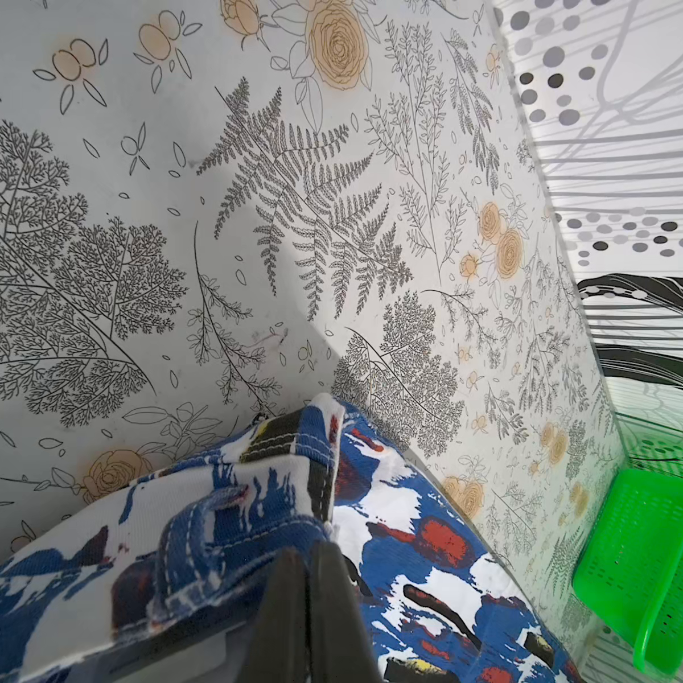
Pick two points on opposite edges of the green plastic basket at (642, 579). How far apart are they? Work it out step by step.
Real size ≈ 22.4 cm
Opposite edges: (622, 637), (679, 476)
Size in pixels = sqrt((679 - 622)^2 + (637 - 476)^2) = 171 px
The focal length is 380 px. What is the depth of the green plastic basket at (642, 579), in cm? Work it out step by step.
Distance = focal length * real size / size in pixels = 380 * 22.4 / 171 = 49.8 cm
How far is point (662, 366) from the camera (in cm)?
46.0
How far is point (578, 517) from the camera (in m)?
0.56
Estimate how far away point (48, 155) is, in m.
0.15
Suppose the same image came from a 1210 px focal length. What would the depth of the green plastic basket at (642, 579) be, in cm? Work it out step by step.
Distance = focal length * real size / size in pixels = 1210 * 22.4 / 171 = 158.5 cm
